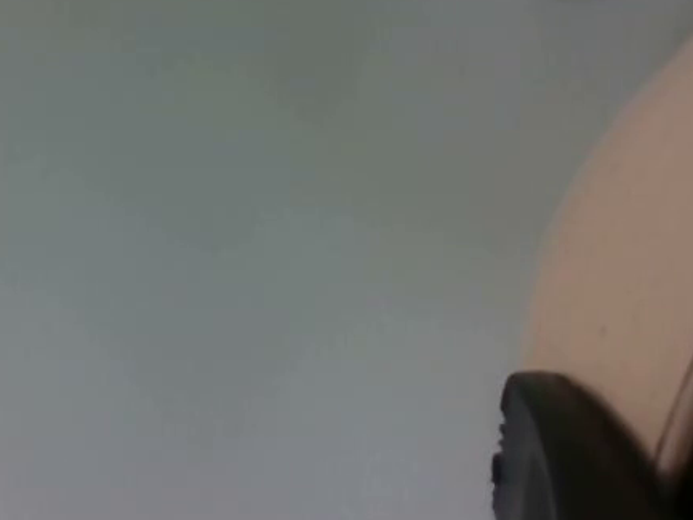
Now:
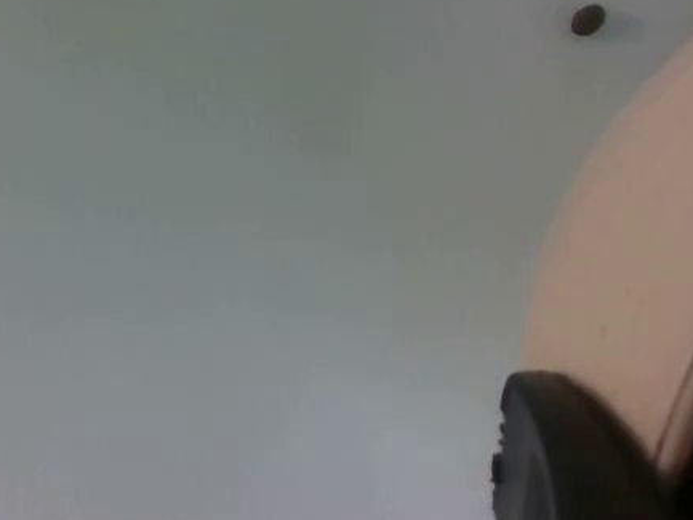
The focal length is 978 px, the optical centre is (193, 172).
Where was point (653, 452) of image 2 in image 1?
on the gripper
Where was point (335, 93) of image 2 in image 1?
[313, 43]
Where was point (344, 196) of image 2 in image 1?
[319, 147]
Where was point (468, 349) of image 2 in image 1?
[437, 305]
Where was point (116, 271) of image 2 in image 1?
[85, 218]
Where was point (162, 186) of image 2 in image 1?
[134, 133]
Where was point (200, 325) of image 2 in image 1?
[169, 275]
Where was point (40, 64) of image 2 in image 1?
[11, 3]
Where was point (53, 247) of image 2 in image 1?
[21, 192]
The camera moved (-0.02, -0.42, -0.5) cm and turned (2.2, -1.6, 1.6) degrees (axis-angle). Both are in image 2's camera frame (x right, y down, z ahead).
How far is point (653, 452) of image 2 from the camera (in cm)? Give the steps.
In image 1: it moves with the camera, so can't triangulate
Depth by eye ≈ 9.8 cm
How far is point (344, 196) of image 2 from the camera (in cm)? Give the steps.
In image 1: (319, 147)
Lens distortion: small
With the camera's turn undone = (319, 147) rotated by (-2.2, 1.6, -1.6) degrees = (347, 181)
Shift in y = 181 - 196 = -15 px
Pixels from centre = 181 - 172 = 9 px
Depth = (focal length * move down - pixels from centre * move ahead) / shift = (978 * (-0.42) - 9 * (-0.5)) / (-15) = (-410.76 - (-4.5)) / (-15) = -406.26 / (-15) = 27.1 cm
